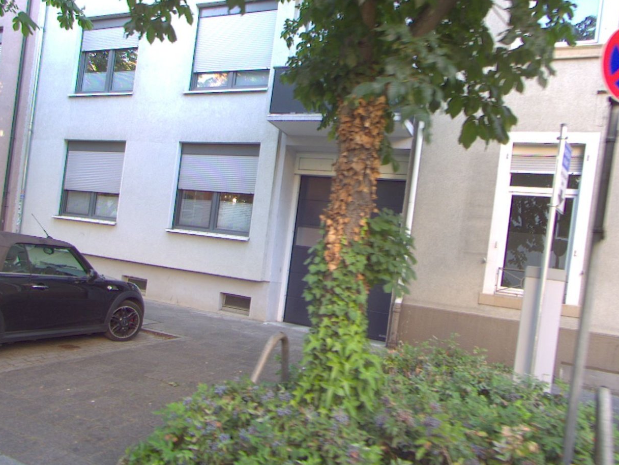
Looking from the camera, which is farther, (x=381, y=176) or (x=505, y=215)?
(x=505, y=215)

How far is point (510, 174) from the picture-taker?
27.9 feet

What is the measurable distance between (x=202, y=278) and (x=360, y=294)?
8.12 meters

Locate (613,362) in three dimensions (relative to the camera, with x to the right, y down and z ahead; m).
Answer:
(4.57, 1.88, 7.43)

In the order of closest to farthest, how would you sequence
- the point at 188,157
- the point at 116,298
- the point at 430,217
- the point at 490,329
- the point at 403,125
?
1. the point at 403,125
2. the point at 116,298
3. the point at 490,329
4. the point at 430,217
5. the point at 188,157

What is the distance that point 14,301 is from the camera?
566 cm

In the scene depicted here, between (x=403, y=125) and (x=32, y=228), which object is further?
(x=32, y=228)

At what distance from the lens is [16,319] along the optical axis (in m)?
5.79

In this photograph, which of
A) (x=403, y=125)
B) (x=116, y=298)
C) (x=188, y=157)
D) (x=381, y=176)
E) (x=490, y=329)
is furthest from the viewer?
(x=188, y=157)

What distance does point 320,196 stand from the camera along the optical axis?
10.6 m

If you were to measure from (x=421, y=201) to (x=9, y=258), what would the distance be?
252 inches

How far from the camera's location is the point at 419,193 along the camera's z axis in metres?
9.05

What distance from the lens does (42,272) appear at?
7081 mm

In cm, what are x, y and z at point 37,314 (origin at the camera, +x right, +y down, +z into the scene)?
(-330, 96, 603)

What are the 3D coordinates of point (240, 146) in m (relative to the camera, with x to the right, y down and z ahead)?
(-1.47, -1.73, 10.78)

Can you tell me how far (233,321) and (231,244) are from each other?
1575mm

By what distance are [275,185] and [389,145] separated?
22.9ft

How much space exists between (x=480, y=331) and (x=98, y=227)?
8.98 meters

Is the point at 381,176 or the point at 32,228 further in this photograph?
the point at 32,228

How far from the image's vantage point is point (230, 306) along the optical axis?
10.7 metres

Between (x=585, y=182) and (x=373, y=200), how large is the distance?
20.0 ft

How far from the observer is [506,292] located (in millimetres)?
8441

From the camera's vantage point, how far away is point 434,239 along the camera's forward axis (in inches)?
347
